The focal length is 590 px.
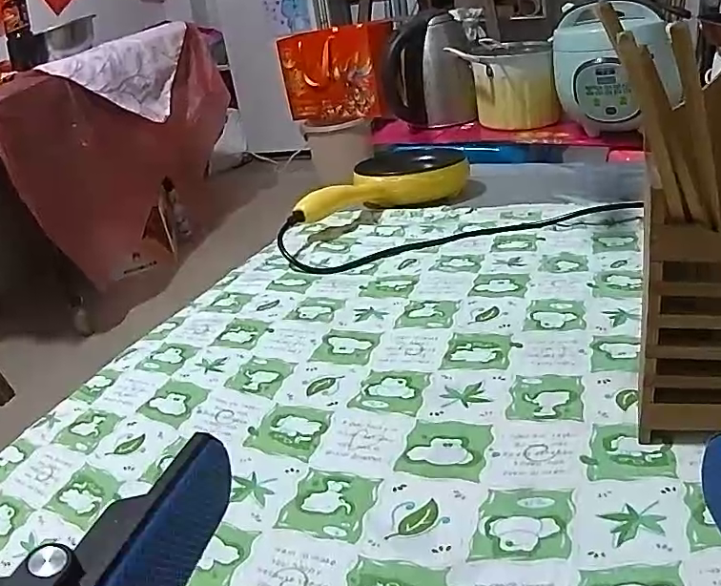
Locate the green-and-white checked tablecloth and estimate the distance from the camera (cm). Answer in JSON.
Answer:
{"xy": [447, 464], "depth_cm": 28.7}

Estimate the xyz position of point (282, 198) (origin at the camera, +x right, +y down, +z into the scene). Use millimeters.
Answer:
(-311, -368, 2281)

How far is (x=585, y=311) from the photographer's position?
1.301ft

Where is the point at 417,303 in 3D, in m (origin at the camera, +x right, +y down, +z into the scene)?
(0.044, 0.008, 0.453)

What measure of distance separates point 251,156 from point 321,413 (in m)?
2.630

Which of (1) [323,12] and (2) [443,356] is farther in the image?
(1) [323,12]

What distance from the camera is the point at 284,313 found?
47.6cm

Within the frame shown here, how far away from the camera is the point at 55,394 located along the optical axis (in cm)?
139.1

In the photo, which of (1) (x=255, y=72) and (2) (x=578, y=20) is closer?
(2) (x=578, y=20)

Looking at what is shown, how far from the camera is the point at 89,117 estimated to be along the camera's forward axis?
142.7 cm

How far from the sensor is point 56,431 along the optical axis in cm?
35.7

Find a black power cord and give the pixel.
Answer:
(472, 233)

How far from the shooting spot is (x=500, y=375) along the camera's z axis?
0.347 metres

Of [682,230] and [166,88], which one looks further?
[166,88]

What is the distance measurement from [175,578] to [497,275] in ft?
1.367

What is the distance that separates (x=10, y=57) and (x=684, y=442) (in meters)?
1.659

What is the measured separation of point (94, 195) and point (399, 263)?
4.150 feet

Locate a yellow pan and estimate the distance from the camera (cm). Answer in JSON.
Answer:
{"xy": [400, 180], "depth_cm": 69.8}

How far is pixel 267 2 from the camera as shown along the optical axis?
2317 millimetres

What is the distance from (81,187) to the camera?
4.761 ft
